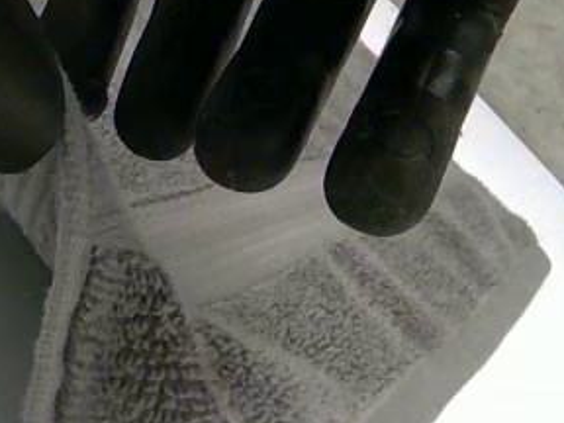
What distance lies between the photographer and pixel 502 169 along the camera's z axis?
0.564 meters

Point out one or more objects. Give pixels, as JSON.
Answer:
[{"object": "towel", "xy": [188, 400]}]

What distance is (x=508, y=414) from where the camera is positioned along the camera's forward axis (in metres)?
0.306

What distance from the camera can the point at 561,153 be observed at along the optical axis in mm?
661

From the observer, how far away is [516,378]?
1.084 feet

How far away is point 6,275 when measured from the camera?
0.167 metres

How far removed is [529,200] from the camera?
559 mm
